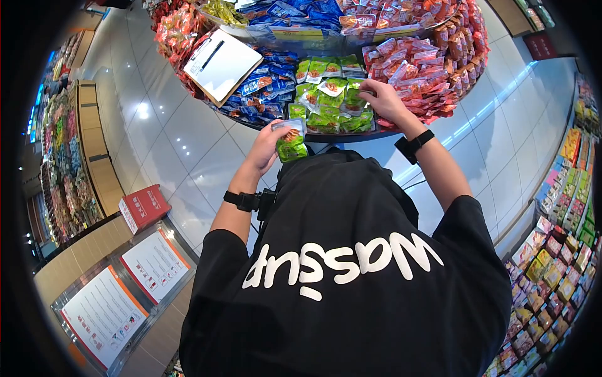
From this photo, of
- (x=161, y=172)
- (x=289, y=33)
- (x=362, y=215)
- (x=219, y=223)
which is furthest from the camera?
(x=161, y=172)

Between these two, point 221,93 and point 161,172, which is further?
point 161,172

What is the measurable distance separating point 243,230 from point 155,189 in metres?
1.84

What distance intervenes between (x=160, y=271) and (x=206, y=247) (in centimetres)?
154.4

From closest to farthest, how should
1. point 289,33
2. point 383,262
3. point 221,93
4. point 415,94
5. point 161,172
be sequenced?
point 383,262, point 289,33, point 415,94, point 221,93, point 161,172

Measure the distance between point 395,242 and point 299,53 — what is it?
2.123ft

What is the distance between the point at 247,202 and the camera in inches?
14.94

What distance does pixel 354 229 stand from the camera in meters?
0.26

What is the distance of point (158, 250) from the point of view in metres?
1.31

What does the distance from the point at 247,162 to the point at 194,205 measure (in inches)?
60.44

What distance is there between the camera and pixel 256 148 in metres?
0.37

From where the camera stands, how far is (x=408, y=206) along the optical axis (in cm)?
41.7

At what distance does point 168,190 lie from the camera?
61.81 inches

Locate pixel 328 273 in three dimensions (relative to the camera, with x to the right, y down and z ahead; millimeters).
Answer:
(16, 97, 203)

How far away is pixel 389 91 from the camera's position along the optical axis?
376 millimetres

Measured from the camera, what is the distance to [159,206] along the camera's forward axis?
1438 millimetres

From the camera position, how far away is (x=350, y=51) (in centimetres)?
51.4

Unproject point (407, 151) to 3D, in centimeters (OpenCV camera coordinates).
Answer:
(22.1, -8.5, 41.1)

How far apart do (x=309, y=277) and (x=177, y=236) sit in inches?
84.08

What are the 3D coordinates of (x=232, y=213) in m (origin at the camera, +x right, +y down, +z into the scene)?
(-0.161, 0.051, 0.358)

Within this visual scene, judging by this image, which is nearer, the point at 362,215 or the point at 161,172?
the point at 362,215

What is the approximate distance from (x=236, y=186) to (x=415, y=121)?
1.308 feet

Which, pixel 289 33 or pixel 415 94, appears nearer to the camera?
pixel 289 33
